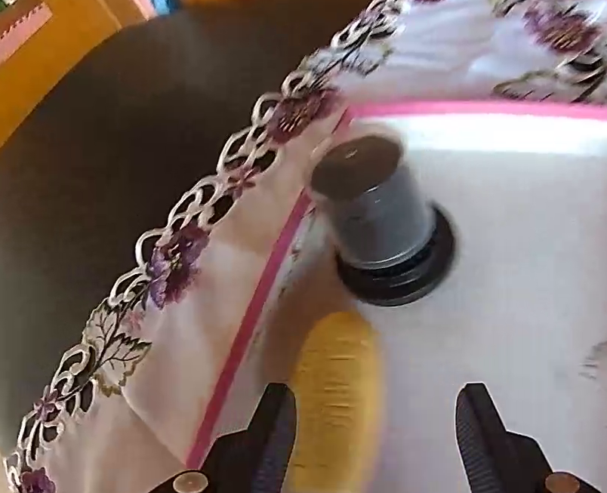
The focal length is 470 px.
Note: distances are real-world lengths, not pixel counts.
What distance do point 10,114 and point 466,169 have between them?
1839 millimetres

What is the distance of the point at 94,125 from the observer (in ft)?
1.69

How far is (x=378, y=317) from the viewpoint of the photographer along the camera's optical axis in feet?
0.66

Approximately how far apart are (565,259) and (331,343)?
0.11 meters

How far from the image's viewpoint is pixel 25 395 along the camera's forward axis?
290mm

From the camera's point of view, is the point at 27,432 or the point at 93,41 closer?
the point at 27,432

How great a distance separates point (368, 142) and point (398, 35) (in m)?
0.21

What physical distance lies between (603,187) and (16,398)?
0.41 metres

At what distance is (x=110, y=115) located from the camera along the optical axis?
0.51 m

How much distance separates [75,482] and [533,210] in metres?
0.29

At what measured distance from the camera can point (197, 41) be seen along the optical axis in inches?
20.90

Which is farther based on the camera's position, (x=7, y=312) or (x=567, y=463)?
(x=7, y=312)

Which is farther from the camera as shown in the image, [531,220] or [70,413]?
[70,413]

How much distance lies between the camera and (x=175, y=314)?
26.2 cm

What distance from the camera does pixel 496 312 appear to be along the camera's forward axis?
17.8 cm

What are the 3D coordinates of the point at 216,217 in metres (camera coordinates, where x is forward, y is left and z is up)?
(0.297, 0.057, 0.019)

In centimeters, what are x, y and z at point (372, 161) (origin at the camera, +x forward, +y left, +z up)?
(17.1, -2.5, 3.2)

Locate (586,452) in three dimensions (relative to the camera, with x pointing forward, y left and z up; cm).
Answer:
(13.2, -10.0, -7.4)

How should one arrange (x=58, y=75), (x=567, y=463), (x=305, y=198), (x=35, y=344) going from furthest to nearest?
(x=58, y=75)
(x=35, y=344)
(x=305, y=198)
(x=567, y=463)

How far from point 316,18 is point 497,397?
39.6 centimetres

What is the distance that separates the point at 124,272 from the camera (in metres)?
0.31

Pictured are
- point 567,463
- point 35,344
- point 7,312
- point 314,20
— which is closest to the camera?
point 567,463

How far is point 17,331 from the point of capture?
0.34 m
